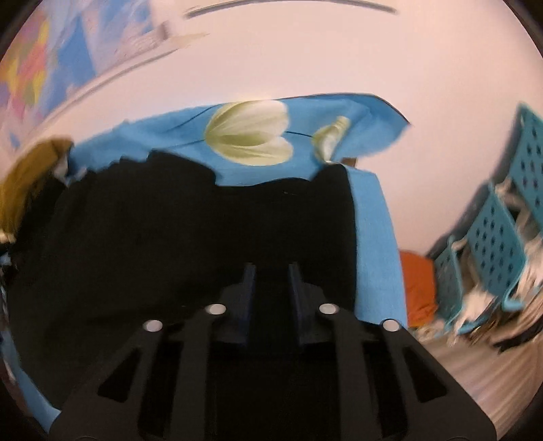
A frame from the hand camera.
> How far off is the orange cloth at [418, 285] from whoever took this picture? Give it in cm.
Somewhere near 46.4 centimeters.
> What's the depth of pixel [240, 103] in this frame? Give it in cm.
It's about 24.2 centimeters away.
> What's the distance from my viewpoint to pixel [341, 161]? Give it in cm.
22.7 centimeters from the camera.
